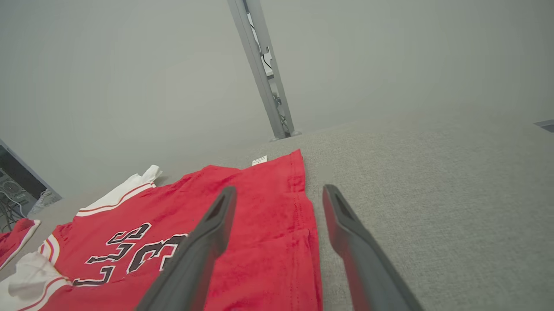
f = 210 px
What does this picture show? A red and white shirt with dark lettering lies on a grey surface in front of a two-fingered gripper, with a plain pale wall and a metal post behind it.
how far between the garment at x=259, y=216 and the surface at x=206, y=271
Measure in centimeters. No need to be exact. 16 cm
The garment at x=259, y=216 — depth? Measure in centimeters. No need to be exact. 23 cm
What is the distance between the camera and the surface at x=206, y=271? Measure in centimeters. No need to be exact. 7 cm
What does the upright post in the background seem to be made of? It seems to be made of metal.
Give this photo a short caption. Red jersey below a robot gripper
